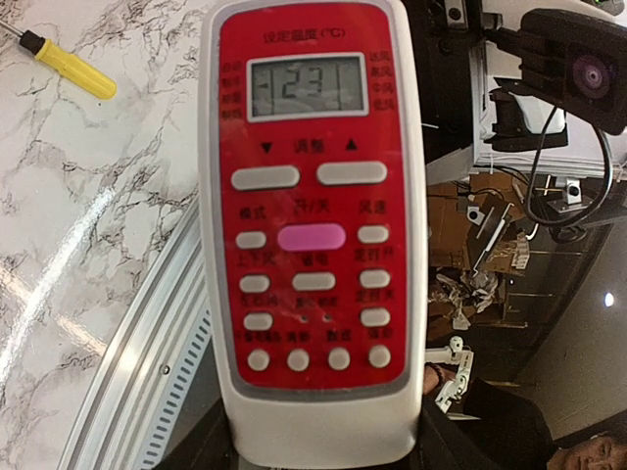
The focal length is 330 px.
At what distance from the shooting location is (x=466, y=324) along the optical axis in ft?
11.78

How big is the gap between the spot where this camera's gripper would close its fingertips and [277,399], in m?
0.02

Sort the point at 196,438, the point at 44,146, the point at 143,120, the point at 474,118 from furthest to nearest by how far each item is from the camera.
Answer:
the point at 143,120 → the point at 44,146 → the point at 474,118 → the point at 196,438

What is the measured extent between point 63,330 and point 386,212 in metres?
0.27

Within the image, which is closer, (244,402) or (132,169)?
(244,402)

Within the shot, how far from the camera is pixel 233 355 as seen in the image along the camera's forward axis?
2.99 inches

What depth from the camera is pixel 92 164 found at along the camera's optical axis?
231mm

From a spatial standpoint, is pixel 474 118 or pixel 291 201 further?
pixel 474 118

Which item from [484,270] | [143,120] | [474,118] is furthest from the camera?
[484,270]

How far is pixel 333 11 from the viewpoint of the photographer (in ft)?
0.22

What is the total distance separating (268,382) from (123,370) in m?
0.27

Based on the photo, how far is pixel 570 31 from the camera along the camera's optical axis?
7.2 cm

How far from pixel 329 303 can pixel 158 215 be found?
288 millimetres

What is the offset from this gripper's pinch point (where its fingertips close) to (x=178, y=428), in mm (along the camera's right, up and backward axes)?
(-165, -164, -228)

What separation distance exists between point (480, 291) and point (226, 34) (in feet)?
11.38

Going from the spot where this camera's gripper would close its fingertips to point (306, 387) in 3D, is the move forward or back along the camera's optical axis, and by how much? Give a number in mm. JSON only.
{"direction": "back", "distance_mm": 17}

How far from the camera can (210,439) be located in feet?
0.24

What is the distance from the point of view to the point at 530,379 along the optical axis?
3849 mm

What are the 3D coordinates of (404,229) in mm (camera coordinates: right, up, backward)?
(19, 3, -72)

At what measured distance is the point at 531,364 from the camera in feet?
12.89

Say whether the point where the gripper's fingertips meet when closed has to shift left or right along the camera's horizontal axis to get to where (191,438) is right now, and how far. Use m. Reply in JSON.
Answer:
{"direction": "left", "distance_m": 0.033}

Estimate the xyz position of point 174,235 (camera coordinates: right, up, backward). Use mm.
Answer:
(-153, 7, -329)

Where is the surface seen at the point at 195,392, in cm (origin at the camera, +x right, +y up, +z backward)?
(-15.0, -18.1, -35.3)

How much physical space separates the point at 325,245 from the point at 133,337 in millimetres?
287

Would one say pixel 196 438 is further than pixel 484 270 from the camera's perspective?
No

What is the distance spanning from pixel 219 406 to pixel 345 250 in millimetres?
57

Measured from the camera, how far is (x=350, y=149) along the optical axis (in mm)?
70
